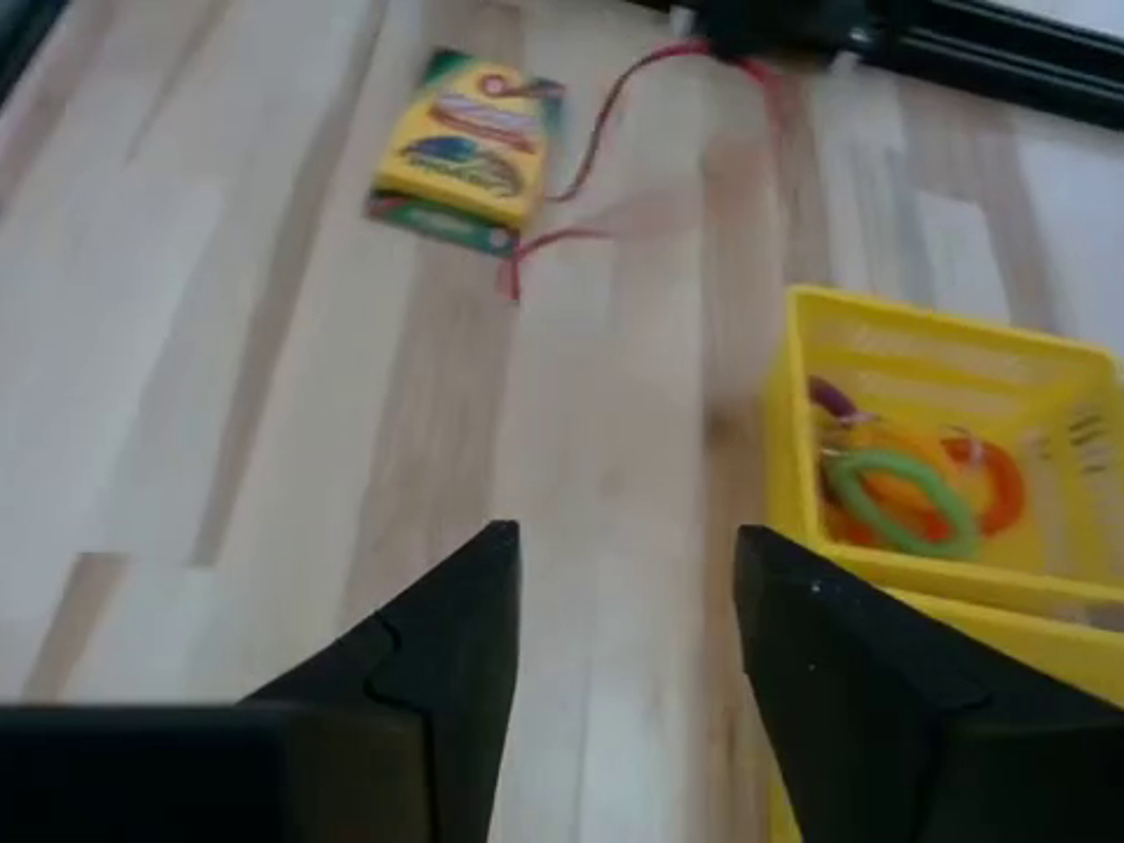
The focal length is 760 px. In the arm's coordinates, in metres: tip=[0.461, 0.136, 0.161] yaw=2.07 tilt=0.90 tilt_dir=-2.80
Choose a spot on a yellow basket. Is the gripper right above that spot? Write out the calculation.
Yellow basket: at (935, 371)
Going straight down, the gripper lands at: (487, 729)
Offset right in the picture ≈ 0.186 m
Offset up in the picture ≈ 0.148 m
Picture right, in the arm's axes = (cos(yaw), sin(yaw)) = (cos(2.07), sin(2.07)) = (-0.479, 0.878)
Picture up, in the arm's axes = (-sin(yaw), cos(yaw)) = (-0.878, -0.479)
Move = offset right × picture right + offset up × picture up = 0.186 × (-0.479, 0.878) + 0.148 × (-0.878, -0.479) = (-0.219, 0.092) m
Target = tip + move = (0.461, 0.136) + (-0.219, 0.092) = (0.242, 0.228) m
Length of the move = √((-0.219)² + 0.092²) = 0.238 m
Lined up (within 0.02 m)? 0.238 ≥ 0.02, so no
